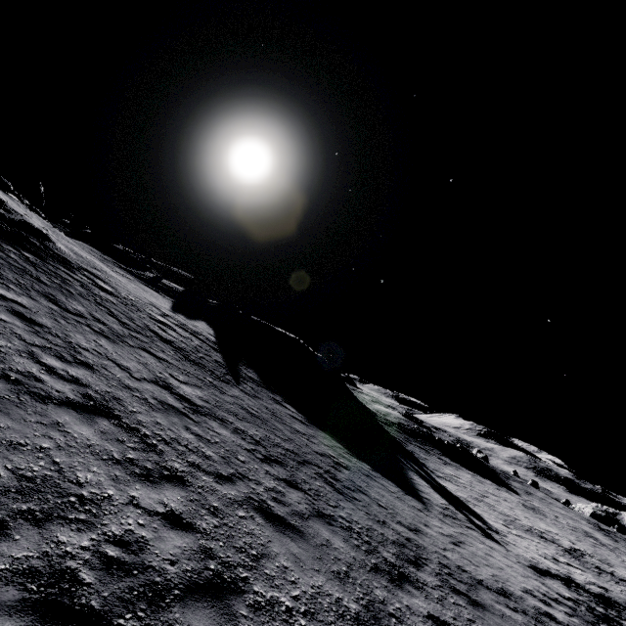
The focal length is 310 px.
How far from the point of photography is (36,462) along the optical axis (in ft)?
14.4

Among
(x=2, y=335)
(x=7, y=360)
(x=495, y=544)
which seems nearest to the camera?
(x=7, y=360)

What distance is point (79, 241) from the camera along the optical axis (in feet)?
111

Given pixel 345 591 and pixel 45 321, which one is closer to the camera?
pixel 345 591

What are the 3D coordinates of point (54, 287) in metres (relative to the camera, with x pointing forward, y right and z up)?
(12.31, -10.18, 1.02)

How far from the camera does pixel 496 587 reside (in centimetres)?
980

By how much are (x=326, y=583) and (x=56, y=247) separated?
902 inches

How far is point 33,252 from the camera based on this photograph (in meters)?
15.4

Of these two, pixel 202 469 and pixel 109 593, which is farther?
pixel 202 469

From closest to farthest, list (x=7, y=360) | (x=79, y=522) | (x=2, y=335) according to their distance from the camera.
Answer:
(x=79, y=522) < (x=7, y=360) < (x=2, y=335)

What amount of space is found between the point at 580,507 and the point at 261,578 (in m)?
87.4

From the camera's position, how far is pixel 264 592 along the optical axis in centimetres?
462

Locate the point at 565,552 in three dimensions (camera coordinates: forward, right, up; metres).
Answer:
(20.97, 16.94, -16.02)

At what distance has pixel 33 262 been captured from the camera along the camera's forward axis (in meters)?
13.8

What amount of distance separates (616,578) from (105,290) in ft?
119

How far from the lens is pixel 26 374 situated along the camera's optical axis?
20.2 ft

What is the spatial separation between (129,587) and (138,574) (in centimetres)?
19

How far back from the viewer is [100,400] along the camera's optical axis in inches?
268

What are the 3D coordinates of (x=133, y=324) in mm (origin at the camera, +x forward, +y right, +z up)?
(14117, -8095, -507)

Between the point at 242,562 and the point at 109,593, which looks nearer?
the point at 109,593

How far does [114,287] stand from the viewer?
19.7 meters

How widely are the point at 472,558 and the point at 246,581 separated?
34.5 feet

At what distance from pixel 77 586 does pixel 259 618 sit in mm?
2309
